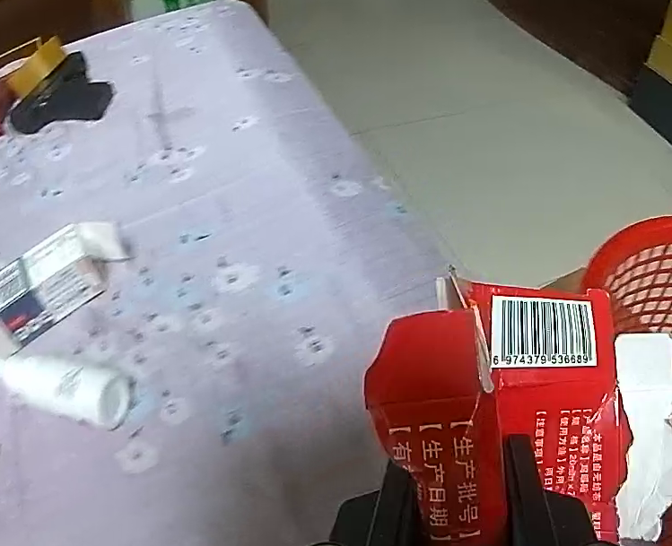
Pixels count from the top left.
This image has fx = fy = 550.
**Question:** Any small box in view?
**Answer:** yes

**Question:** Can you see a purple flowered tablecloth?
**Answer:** yes

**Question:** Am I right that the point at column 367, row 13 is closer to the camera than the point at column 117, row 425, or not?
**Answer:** no

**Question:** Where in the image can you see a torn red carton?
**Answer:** column 511, row 394

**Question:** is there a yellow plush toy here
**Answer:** no

